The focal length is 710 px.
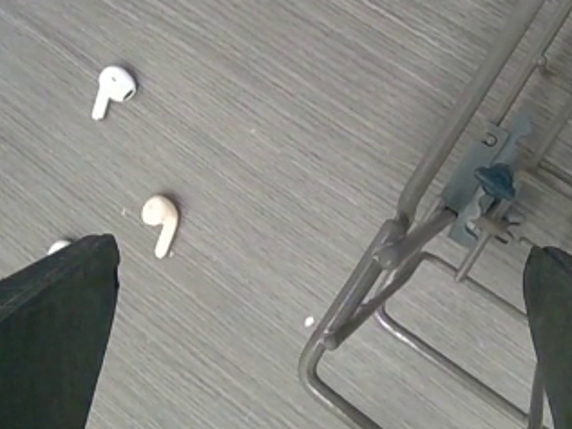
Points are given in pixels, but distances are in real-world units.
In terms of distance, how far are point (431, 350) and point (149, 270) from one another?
0.151 m

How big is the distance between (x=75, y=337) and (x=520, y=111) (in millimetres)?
227

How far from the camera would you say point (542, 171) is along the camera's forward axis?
296 mm

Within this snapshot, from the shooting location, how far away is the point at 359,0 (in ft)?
1.040

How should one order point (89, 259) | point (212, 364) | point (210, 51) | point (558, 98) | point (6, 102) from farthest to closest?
point (6, 102) → point (212, 364) → point (210, 51) → point (558, 98) → point (89, 259)

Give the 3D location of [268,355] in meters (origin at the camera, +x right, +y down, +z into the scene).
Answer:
(-0.008, 0.070, 0.357)

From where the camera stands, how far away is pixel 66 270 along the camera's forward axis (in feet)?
0.414

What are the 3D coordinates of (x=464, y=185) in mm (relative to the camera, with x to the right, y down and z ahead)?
(58, -9, 227)

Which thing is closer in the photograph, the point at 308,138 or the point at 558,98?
the point at 558,98

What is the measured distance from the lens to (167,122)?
0.361 meters

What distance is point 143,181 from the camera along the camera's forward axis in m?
0.371

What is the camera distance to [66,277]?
0.125 m

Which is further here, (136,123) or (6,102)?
(6,102)

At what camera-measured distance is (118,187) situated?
377 millimetres

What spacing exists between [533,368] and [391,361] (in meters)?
0.064

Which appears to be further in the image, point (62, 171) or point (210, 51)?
point (62, 171)

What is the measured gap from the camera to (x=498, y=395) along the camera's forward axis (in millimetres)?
317

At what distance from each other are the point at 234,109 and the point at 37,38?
12.3cm

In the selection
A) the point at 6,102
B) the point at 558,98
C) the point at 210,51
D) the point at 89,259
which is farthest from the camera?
the point at 6,102

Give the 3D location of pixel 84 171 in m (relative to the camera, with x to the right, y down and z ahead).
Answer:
(-0.107, -0.024, 0.384)

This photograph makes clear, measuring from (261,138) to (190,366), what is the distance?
0.410ft

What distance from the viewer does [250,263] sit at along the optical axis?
0.354 metres
